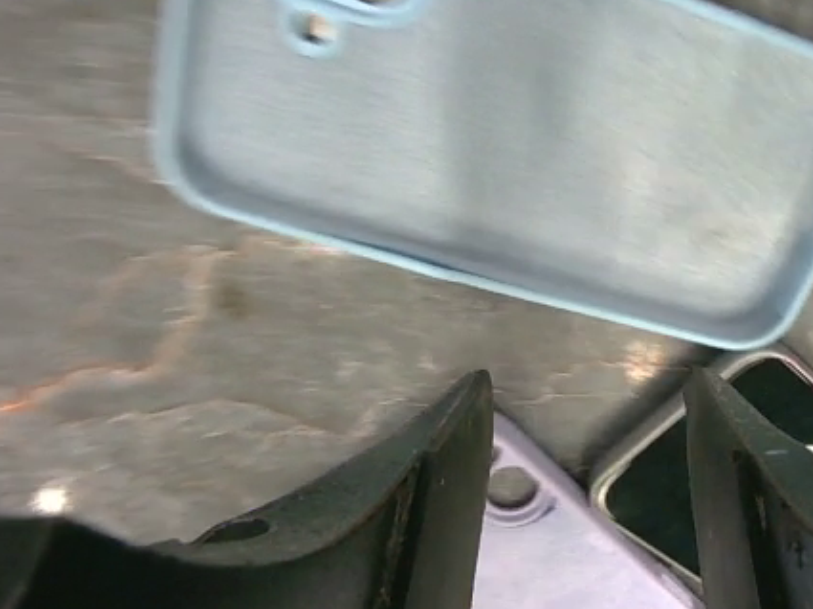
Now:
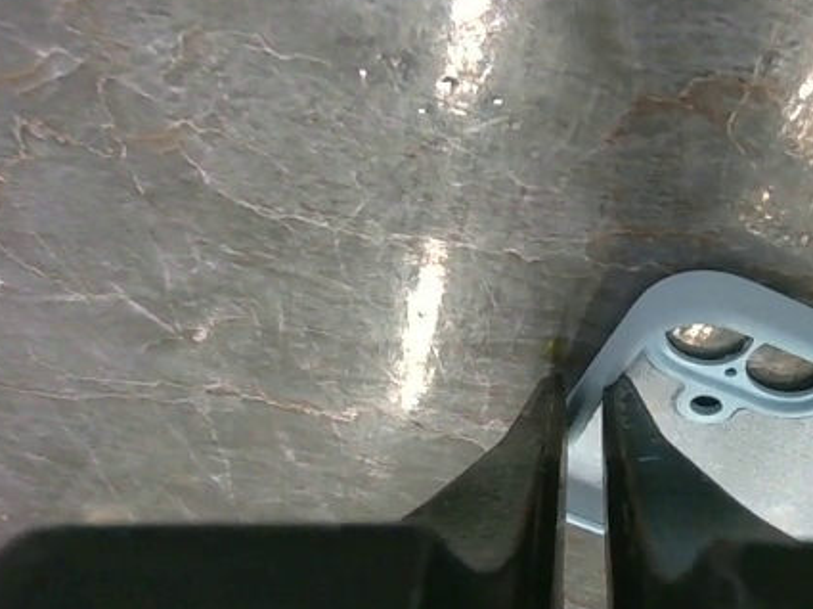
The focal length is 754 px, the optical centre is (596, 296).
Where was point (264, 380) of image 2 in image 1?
out of view
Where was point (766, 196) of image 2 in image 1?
out of view
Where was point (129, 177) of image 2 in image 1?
out of view
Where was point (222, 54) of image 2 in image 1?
out of view
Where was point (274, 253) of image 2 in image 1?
out of view
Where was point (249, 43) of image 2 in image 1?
out of view
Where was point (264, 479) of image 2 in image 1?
out of view
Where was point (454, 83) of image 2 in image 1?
out of view
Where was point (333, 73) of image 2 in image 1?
out of view
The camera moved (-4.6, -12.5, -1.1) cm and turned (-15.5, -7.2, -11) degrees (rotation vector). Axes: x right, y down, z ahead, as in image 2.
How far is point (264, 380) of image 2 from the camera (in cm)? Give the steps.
Same point in image 1: out of view, so can't triangulate
Estimated depth ≈ 16.5 cm
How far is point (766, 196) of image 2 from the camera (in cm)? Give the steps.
Same point in image 1: out of view, so can't triangulate
Estimated depth ≈ 12.0 cm
